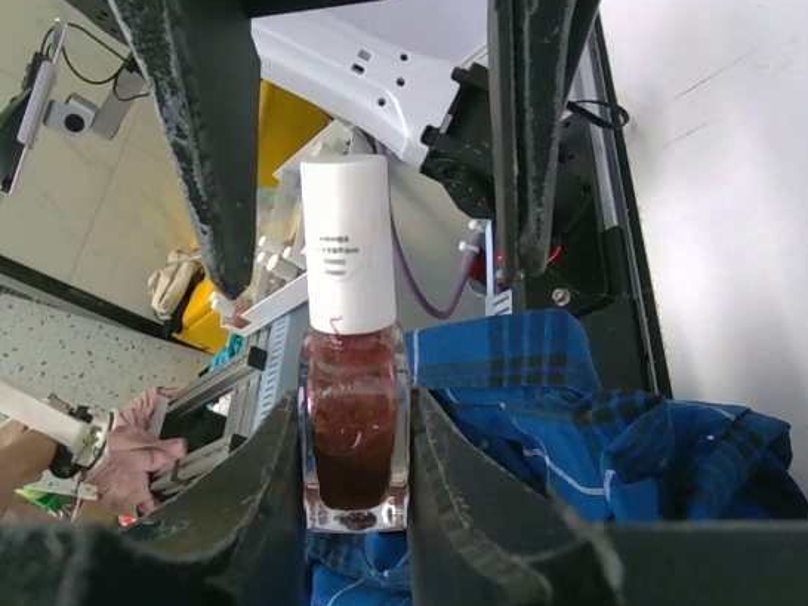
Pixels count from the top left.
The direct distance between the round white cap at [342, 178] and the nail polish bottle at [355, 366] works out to 3.3 centimetres.
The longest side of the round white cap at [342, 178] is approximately 3.1 centimetres.
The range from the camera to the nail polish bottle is 11.3 centimetres.
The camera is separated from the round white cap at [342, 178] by 10.8 centimetres.
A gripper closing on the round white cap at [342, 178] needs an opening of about 1.5 centimetres.
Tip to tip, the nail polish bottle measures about 6.8 centimetres.
